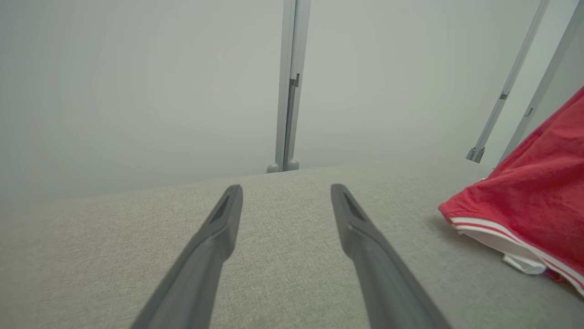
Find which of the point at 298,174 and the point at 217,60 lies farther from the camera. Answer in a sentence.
The point at 217,60 is deeper.
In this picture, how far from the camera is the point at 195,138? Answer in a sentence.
The depth is 586mm.
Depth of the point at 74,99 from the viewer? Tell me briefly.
Looks like 451mm.
